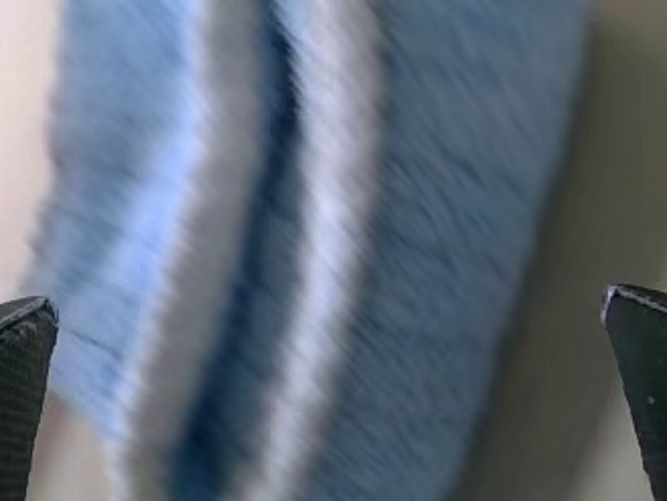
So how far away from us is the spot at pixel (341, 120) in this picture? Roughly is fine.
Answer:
9 cm
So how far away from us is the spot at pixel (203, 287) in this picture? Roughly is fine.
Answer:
10 cm
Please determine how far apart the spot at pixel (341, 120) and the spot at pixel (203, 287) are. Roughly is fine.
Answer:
3 cm
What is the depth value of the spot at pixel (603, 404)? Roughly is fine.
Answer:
10 cm
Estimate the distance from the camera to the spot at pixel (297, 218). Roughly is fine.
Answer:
10 cm
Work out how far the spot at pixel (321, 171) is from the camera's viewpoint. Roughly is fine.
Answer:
10 cm
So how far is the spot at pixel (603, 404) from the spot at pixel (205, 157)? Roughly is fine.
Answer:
6 cm
